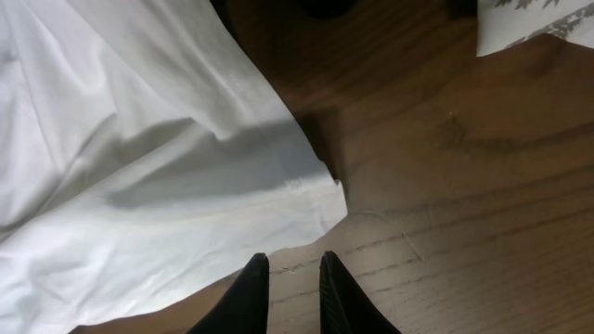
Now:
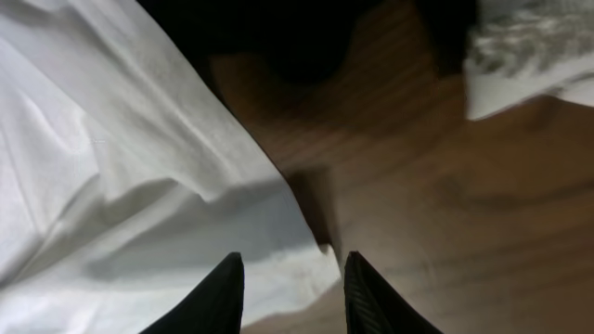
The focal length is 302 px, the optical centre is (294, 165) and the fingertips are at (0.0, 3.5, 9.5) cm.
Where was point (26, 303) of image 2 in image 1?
[50, 235]
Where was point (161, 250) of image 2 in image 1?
[178, 183]
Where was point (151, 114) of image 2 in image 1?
[170, 48]
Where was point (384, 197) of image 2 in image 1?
[391, 139]
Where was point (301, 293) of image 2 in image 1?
[309, 229]
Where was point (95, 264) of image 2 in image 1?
[116, 195]
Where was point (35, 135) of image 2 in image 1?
[53, 72]
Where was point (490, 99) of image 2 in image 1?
[500, 34]
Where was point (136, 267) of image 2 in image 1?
[156, 198]
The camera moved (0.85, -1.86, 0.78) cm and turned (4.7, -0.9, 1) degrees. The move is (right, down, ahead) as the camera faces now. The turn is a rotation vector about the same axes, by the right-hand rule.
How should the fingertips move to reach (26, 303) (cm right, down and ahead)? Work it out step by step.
Same point in image 1: (50, 235)
Lens distortion: small
Without the rotation = (50, 235) rotated by (-4.7, 0.9, -1) degrees = (54, 265)
Disparity in y = 265 - 303 = -38 px
Pixels from centre = 265 - 165 = 100 px
Depth = (focal length × move down - pixels from centre × move ahead) / disparity = (302 × (-1.86) - 100 × 0.78) / (-38) = (-561.72 - 78) / (-38) = -639.72 / (-38) = 16.8 cm
Right of the camera ≈ -15.0 cm
Down from the camera ≈ 7.8 cm
From the fingertips = (right, down, depth) - fingertips = (-15.0, 7.8, 16.8) - (0.0, 3.5, 9.5) = (-15.0, 4.3, 7.3) cm
If I closed now, would that point be between the fingertips? no
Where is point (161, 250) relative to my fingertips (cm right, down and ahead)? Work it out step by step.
Same point in image 1: (178, 183)
Lens distortion: small
Without the rotation = (178, 183) rotated by (-4.7, 0.9, -1) degrees = (183, 210)
Disparity in y = 210 - 250 = -40 px
Pixels from centre = 210 - 165 = 45 px
Depth = (focal length × move down - pixels from centre × move ahead) / disparity = (302 × (-1.86) - 45 × 0.78) / (-40) = (-561.72 - 35.1) / (-40) = -596.82 / (-40) = 14.9 cm
Right of the camera = (x - centre x) × depth / focal length = (161 - 294) × 14.9 / 302 = -6.6 cm
Down from the camera = (y - centre y) × depth / focal length = (250 - 165) × 14.9 / 302 = 4.2 cm
From the fingertips = (right, down, depth) - fingertips = (-6.6, 4.2, 14.9) - (0.0, 3.5, 9.5) = (-6.6, 0.7, 5.4) cm
If I closed now, would that point be between the fingertips? no
